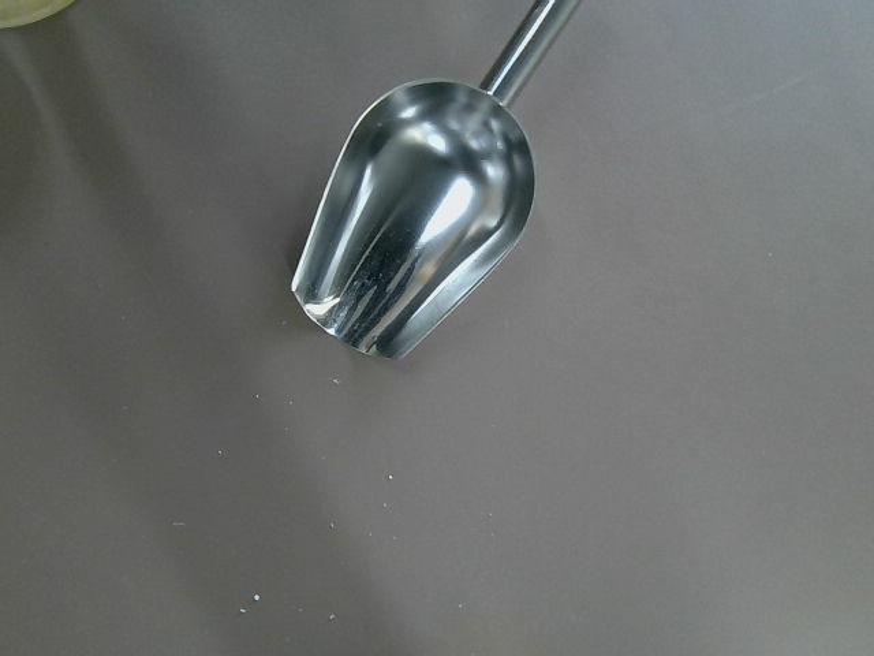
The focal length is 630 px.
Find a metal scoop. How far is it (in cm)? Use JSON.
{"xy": [426, 205], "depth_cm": 32.0}
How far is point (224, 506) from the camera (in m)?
0.352
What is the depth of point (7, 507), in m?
0.345
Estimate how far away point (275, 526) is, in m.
0.355
